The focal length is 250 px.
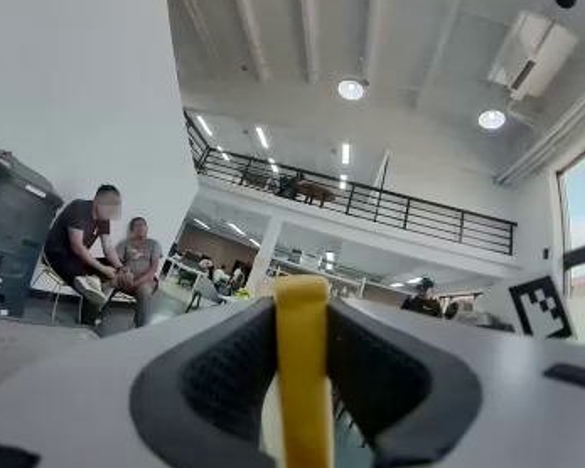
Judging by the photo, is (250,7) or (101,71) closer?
(101,71)

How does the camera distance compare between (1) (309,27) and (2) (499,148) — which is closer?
(1) (309,27)

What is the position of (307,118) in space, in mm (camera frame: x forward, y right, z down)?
(6290, 413, -3051)

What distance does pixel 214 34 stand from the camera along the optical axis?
5207 mm

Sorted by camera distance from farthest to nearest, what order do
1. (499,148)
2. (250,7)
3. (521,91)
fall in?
(499,148) → (250,7) → (521,91)

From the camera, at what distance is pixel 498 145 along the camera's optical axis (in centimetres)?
523.6

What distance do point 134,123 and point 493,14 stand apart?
6.063 meters

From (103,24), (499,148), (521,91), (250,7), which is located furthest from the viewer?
(499,148)

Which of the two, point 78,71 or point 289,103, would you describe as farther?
point 289,103

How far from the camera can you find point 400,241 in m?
5.026

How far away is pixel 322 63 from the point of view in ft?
18.098

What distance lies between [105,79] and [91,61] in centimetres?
22.6

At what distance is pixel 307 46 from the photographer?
196.49 inches

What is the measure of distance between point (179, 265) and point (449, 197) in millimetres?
7768

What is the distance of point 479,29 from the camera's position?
10.463 ft

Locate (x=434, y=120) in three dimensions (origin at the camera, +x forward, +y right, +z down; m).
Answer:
(5.654, 3.711, -2.808)

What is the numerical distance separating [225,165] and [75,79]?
4.975m

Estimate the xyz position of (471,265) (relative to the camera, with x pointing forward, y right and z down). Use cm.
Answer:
(471.1, 362.2, 77.0)

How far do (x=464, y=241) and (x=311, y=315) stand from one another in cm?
621.4

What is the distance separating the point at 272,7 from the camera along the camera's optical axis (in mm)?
4291

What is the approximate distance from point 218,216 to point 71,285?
5.883 meters

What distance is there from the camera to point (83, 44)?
4.551 ft

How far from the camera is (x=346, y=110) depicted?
6.100 meters
